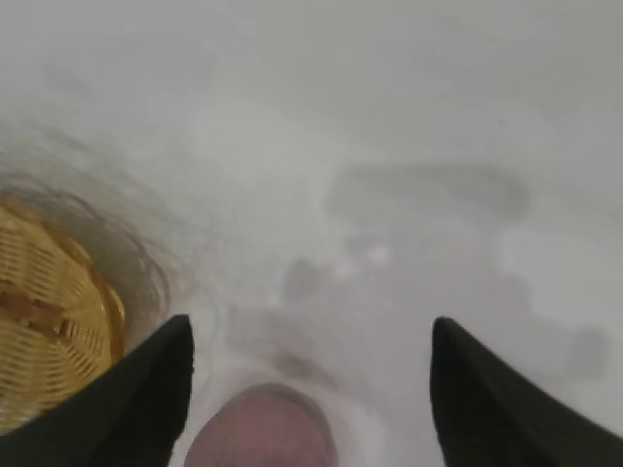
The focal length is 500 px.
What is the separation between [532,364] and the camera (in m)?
0.21

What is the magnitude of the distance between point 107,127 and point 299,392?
0.559ft

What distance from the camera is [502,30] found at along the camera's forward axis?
0.23 metres

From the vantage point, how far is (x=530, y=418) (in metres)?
0.08

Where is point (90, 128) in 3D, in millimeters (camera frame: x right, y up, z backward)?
(-121, 51, -271)

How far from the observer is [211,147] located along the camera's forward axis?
0.26 metres

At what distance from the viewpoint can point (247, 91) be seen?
0.25m

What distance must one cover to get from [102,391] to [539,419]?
0.07 metres

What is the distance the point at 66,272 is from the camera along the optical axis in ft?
0.85

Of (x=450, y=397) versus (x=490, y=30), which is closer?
(x=450, y=397)

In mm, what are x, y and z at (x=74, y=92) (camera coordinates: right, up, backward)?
(-131, 71, -275)

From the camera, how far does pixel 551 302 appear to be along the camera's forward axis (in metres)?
0.21

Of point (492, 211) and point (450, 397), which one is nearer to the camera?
point (450, 397)

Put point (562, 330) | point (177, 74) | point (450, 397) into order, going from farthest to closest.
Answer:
point (177, 74)
point (562, 330)
point (450, 397)

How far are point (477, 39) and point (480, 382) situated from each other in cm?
18.5

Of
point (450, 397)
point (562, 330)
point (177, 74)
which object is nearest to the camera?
point (450, 397)

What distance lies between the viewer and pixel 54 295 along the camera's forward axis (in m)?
0.26

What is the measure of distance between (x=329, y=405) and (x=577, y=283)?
0.12 metres

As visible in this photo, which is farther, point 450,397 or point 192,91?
point 192,91

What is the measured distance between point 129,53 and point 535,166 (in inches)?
8.37

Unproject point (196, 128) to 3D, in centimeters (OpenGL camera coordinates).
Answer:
(-6.1, 4.9, -25.8)

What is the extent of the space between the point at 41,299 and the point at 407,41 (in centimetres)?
22.6

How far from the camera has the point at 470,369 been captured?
3.78 inches
